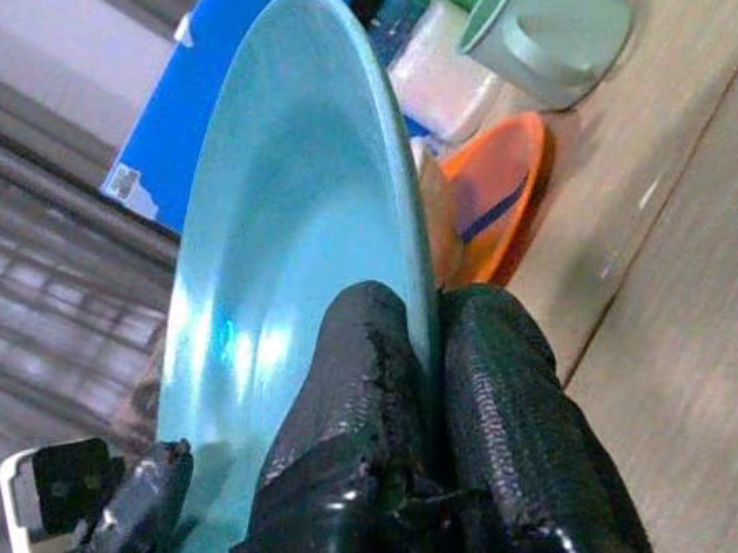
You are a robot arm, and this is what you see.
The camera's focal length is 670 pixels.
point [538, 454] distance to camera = 6.3 cm
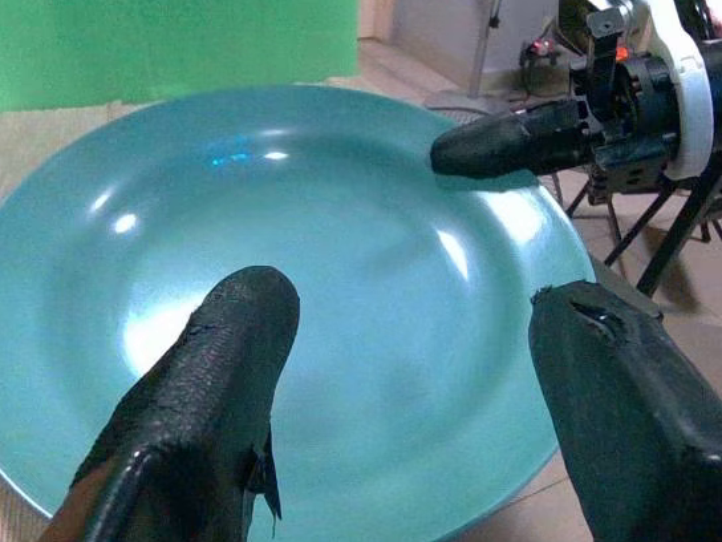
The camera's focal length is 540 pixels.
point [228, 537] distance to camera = 7.0 cm
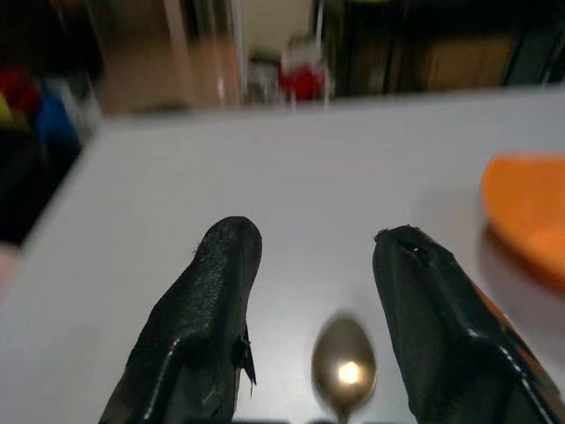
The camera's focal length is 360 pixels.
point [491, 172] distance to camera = 33.0 cm
